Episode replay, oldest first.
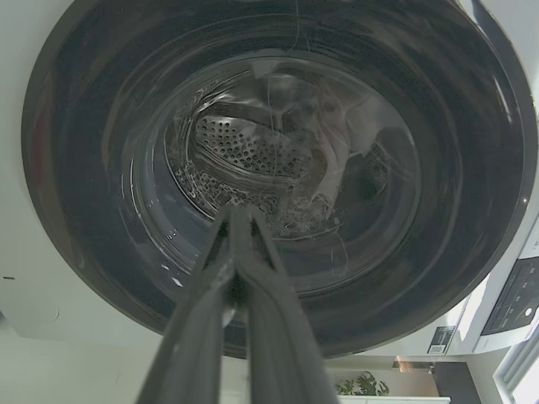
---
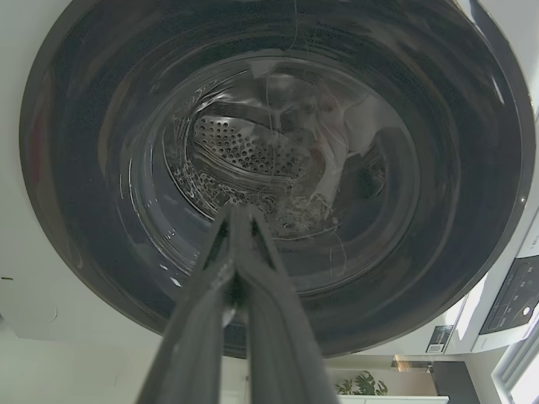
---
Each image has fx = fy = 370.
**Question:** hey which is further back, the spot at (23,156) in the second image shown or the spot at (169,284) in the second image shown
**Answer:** When the spot at (23,156) in the second image shown and the spot at (169,284) in the second image shown are compared by camera distance, the farther is the spot at (169,284) in the second image shown.

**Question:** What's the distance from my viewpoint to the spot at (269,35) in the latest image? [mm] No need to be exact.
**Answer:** The camera's distance to the spot at (269,35) in the latest image comes out to 302 mm.

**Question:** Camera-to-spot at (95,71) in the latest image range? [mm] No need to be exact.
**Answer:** From where the picture was taken, the spot at (95,71) in the latest image is about 286 mm away.

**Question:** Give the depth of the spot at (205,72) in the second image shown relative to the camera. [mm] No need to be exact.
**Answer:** Seen from the camera, the spot at (205,72) in the second image shown lies at a depth of 320 mm.

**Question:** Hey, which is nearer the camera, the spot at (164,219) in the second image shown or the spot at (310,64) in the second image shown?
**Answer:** Of the spot at (310,64) in the second image shown and the spot at (164,219) in the second image shown, the one nearer the lens is the spot at (310,64) in the second image shown.

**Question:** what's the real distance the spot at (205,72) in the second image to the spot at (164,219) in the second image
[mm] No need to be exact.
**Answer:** A string stretched from the spot at (205,72) in the second image to the spot at (164,219) in the second image would measure 187 mm.

